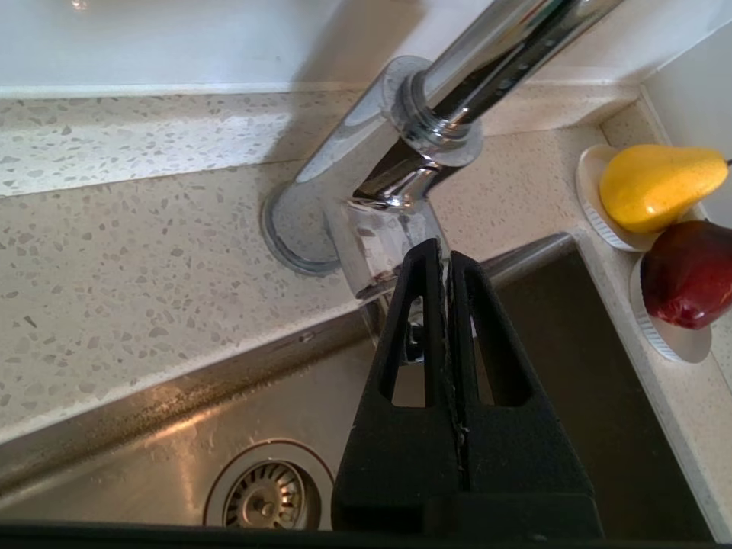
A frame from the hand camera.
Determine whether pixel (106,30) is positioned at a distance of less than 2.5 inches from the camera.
nope
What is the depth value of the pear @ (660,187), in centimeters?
40.4 centimeters
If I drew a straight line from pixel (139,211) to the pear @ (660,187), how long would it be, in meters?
0.395 meters
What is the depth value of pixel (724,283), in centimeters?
38.2 centimeters
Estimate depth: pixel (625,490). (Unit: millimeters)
445 millimeters
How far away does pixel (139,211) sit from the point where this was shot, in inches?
8.8 inches
